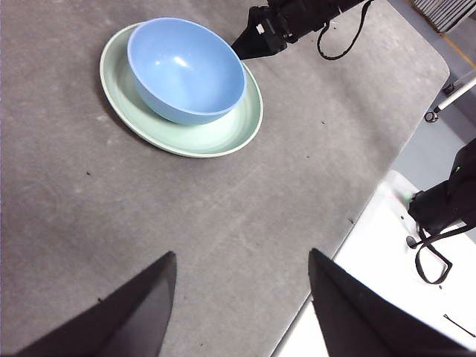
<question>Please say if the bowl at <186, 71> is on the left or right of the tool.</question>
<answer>Left</answer>
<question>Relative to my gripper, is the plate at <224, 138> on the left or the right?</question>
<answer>Left</answer>
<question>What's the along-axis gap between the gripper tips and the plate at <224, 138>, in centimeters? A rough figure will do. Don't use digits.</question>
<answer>Thirty-one centimetres</answer>
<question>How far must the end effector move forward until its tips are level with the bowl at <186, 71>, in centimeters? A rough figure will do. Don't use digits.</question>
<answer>Thirty-six centimetres</answer>
